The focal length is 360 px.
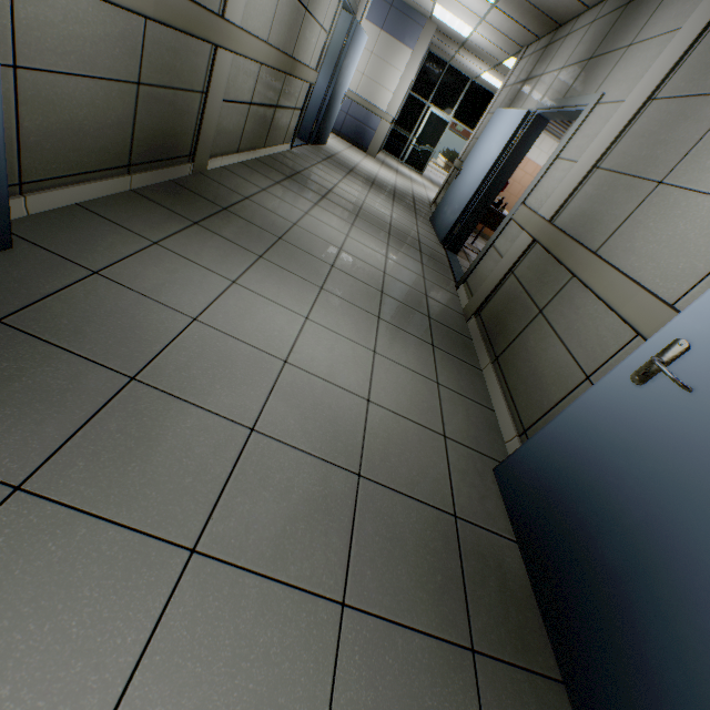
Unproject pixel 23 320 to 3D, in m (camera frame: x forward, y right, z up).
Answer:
(1.36, -1.27, 0.13)

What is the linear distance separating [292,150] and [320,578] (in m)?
6.46

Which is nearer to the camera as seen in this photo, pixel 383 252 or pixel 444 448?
pixel 444 448

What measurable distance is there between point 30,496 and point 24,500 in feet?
0.05

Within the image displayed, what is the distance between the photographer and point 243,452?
1.38m

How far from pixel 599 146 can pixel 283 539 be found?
11.7 feet

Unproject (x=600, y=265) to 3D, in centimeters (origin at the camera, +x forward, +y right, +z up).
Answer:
(217, 150, 55)

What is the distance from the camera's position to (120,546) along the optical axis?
38.7 inches

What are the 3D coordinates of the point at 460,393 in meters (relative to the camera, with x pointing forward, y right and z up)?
(2.51, 0.75, -0.27)

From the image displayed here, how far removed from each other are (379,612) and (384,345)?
64.1 inches

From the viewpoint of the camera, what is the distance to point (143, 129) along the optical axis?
2.34 m

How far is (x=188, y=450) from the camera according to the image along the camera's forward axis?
1.28 metres

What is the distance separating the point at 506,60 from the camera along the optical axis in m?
8.33

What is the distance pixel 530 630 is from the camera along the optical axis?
4.53ft

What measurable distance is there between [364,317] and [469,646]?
6.46 ft

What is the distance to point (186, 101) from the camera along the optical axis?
2650mm

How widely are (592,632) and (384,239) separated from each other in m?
4.17

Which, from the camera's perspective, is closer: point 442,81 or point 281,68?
point 281,68

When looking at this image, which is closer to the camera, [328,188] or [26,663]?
[26,663]

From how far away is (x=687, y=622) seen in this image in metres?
1.02

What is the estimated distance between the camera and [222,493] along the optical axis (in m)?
1.22

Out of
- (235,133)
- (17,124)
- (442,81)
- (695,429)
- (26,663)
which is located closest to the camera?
(26,663)

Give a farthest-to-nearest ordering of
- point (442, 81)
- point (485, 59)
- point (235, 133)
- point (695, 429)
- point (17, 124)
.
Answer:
point (442, 81) → point (485, 59) → point (235, 133) → point (17, 124) → point (695, 429)
